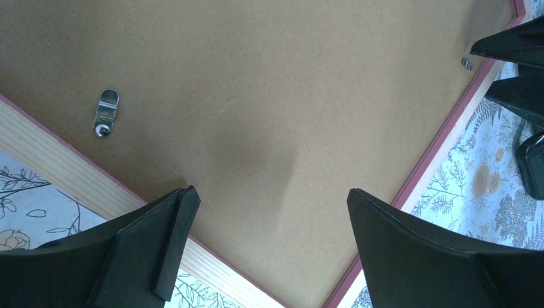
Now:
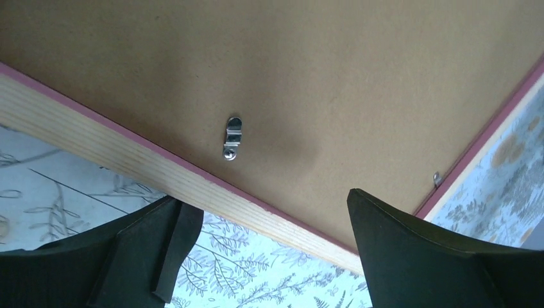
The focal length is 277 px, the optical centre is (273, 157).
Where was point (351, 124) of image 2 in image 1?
[329, 151]
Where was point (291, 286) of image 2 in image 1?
out of view
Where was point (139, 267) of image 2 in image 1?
on the gripper
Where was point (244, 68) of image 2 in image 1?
[234, 104]
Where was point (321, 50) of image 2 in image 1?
[293, 89]
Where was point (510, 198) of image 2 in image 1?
[506, 231]
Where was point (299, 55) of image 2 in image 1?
[277, 93]
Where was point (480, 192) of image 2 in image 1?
[472, 224]
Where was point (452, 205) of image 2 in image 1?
hidden
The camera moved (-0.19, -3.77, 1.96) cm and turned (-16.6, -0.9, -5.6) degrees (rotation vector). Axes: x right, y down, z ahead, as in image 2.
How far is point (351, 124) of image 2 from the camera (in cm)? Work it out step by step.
Same point in image 1: (329, 151)
Lens distortion: small
Corrected for the turn = (329, 151) rotated by (16.6, 0.9, 5.6) degrees = (341, 74)
Disparity in y = 74 - 124 = -50 px
Pixels from centre = 74 - 157 = -83 px
Depth = (focal length * move down - pixels from centre * move ahead) / disparity = (277 * (-3.77) - (-83) * 1.96) / (-50) = (-1044.29 - (-162.68)) / (-50) = -881.61 / (-50) = 17.6 cm
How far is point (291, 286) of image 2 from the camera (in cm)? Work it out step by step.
Same point in image 1: out of view, so can't triangulate
Depth by eye ~ 23.7 cm
